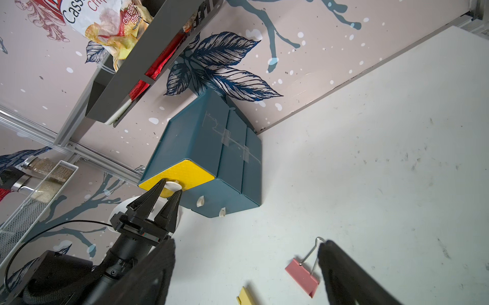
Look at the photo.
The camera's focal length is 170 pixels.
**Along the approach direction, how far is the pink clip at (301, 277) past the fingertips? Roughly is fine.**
About 0.11 m.

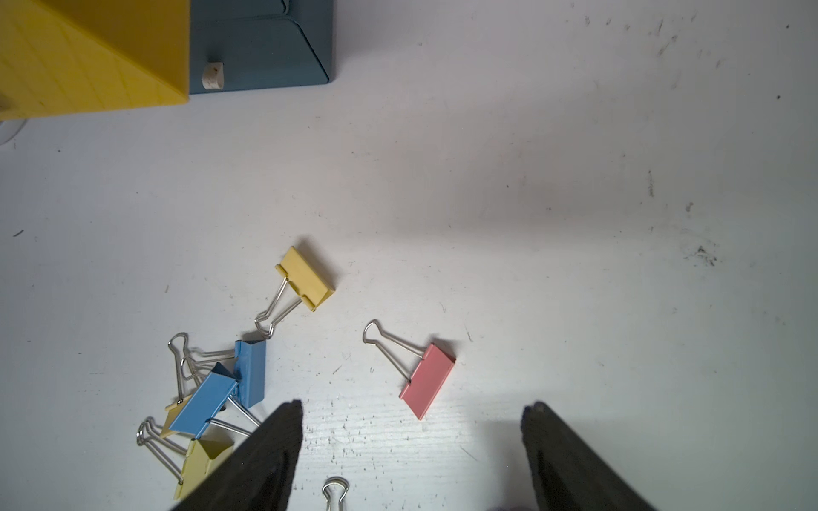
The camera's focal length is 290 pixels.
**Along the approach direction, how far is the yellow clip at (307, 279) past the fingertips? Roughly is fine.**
About 0.15 m.

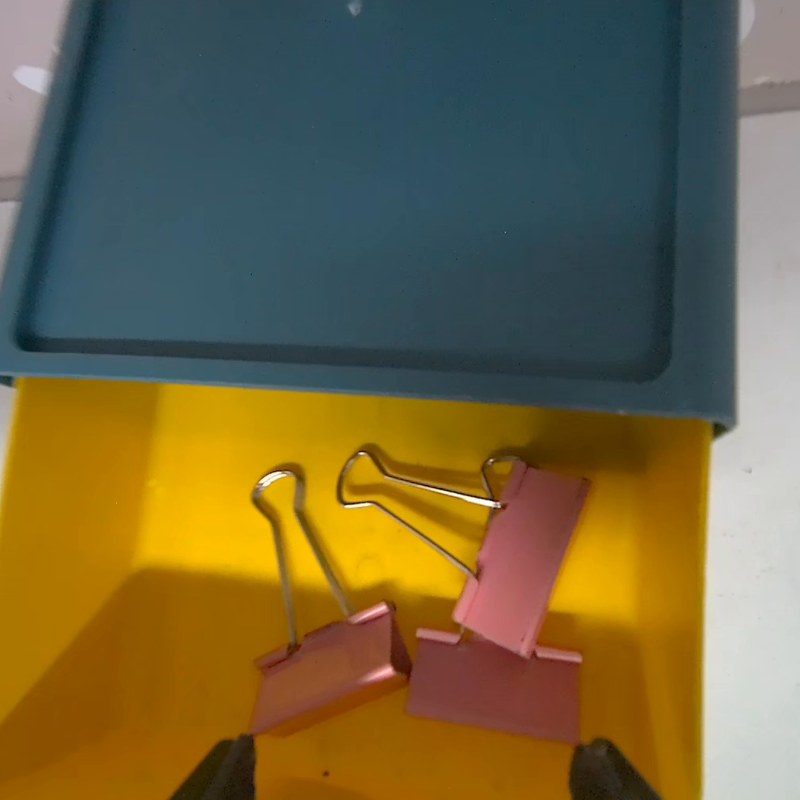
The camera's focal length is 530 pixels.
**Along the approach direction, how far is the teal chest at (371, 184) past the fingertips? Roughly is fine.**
About 0.08 m.

